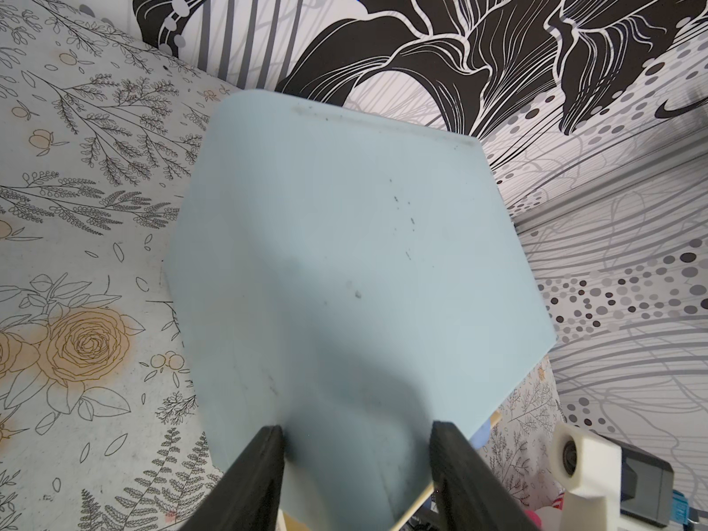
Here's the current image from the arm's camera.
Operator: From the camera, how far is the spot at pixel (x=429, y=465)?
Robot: 9.0 centimetres.
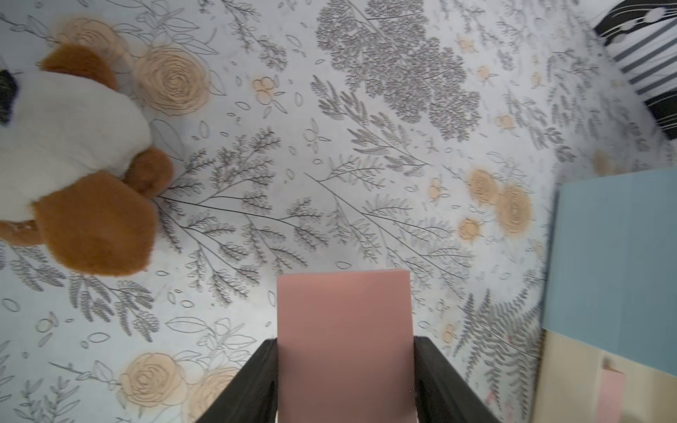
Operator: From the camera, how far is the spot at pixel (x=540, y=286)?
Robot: 22.4 centimetres.
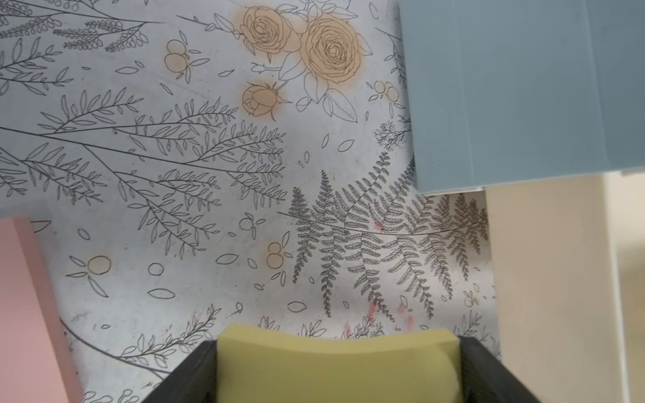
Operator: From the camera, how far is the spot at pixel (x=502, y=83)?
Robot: 12.4 centimetres.
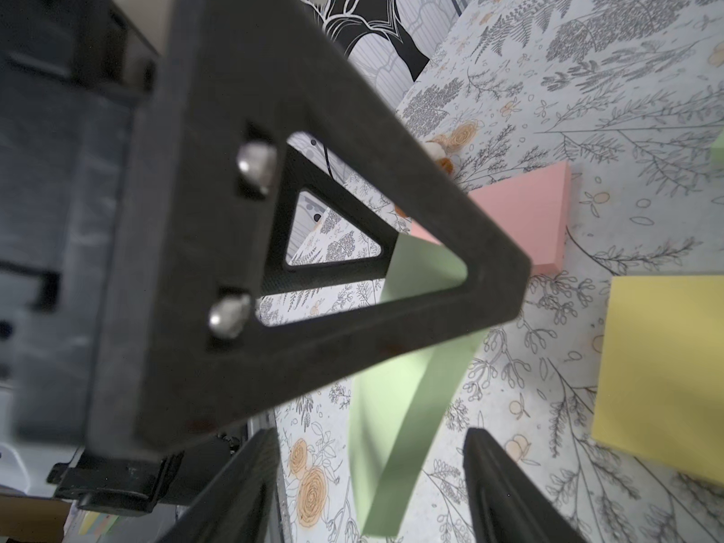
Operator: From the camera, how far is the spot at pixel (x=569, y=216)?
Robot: 19.8 centimetres.
